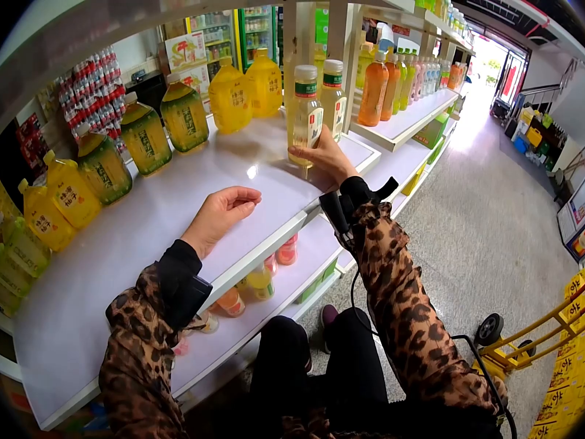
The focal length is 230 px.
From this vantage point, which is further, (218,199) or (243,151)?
(243,151)

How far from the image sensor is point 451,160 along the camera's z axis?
6.039 ft

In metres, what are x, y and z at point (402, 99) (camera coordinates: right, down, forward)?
(0.386, -0.424, 0.644)

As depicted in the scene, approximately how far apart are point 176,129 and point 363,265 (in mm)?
474

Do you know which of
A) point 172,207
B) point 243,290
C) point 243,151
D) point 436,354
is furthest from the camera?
point 243,290

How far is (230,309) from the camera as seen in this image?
55.9 cm

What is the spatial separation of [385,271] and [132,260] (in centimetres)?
43.4

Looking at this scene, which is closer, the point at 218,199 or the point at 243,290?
the point at 218,199

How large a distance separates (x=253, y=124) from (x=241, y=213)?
0.348 meters

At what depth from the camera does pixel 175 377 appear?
1.542 ft

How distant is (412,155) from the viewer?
1.150 metres

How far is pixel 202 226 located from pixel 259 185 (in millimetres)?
168

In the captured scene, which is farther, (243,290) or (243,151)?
(243,290)

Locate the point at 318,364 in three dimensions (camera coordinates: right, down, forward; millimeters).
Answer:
(115, 677, 886)

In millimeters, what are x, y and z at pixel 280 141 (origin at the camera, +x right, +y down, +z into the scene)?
(-31, -190, 525)

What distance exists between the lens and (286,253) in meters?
0.677

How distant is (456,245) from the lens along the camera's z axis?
125.8 cm

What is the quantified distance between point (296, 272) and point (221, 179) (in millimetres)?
402

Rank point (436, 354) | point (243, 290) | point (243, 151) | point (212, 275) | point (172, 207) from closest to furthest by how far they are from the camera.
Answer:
1. point (436, 354)
2. point (212, 275)
3. point (172, 207)
4. point (243, 151)
5. point (243, 290)

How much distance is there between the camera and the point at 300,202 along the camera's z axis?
0.398 meters

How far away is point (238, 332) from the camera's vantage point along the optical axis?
588 mm

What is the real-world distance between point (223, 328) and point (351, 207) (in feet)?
1.664

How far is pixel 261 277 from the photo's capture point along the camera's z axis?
1.845ft
